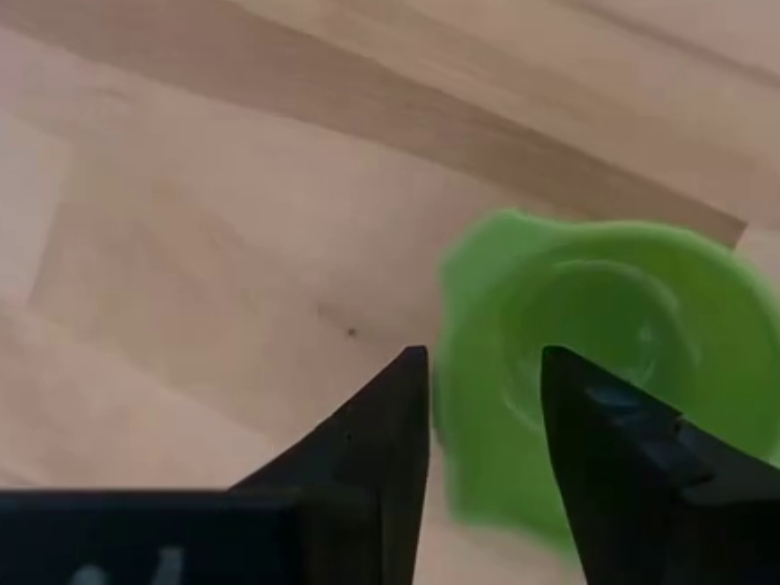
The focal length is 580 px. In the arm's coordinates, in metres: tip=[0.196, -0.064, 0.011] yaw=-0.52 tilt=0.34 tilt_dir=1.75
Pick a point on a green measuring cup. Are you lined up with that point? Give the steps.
Green measuring cup: at (629, 363)
Where the gripper would land: (506, 340)
Error right in the image ≈ 0.028 m
Error up in the image ≈ -0.004 m
Image right, in the arm's axes = (cos(yaw), sin(yaw)) = (cos(-0.52), sin(-0.52)) = (0.868, -0.497)
Image up, in the arm's axes = (-sin(yaw), cos(yaw)) = (0.497, 0.868)
Move = error right × image right + error up × image up = 0.028 × (0.868, -0.497) + (-0.004) × (0.497, 0.868) = (0.022, -0.017) m
Target = tip + move = (0.196, -0.064) + (0.022, -0.017) = (0.218, -0.081) m
Length of the move = √(0.022² + (-0.017)²) = 0.028 m
Lined up (within 0.02 m)? 0.028 ≥ 0.02, so no
